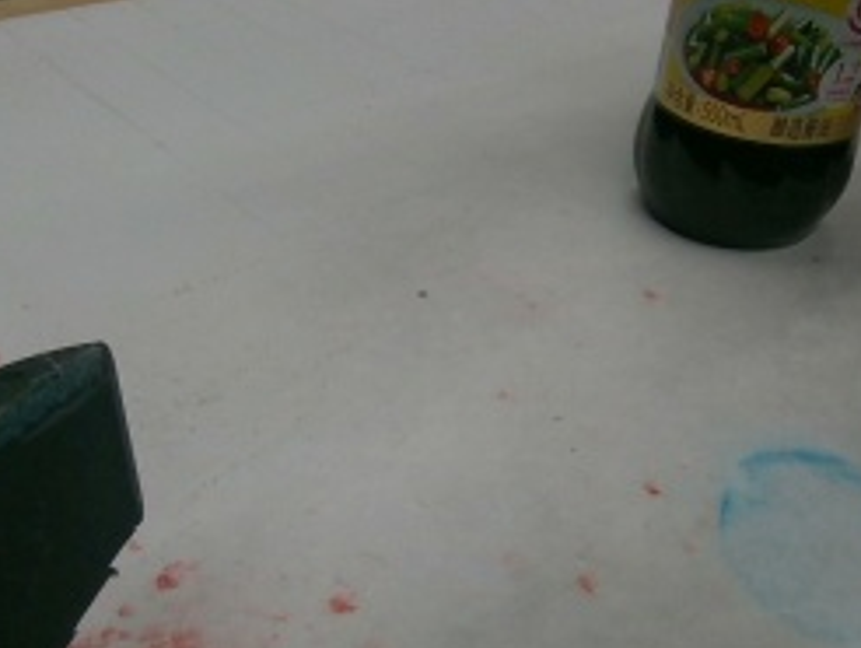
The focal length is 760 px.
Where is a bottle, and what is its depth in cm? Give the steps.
Position in the image: (754, 117)
Edges: (654, 79), (860, 135)
Size in the image = sqrt((860 - 654)^2 + (135 - 79)^2) = 213 px
Real size: about 5.9 cm
Distance from the camera = focal length * real size / size in the image = 760 * 5.9 / 213 = 21.1 cm
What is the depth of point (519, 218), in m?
0.241
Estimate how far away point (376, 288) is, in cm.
21.1
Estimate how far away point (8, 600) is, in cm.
6.4
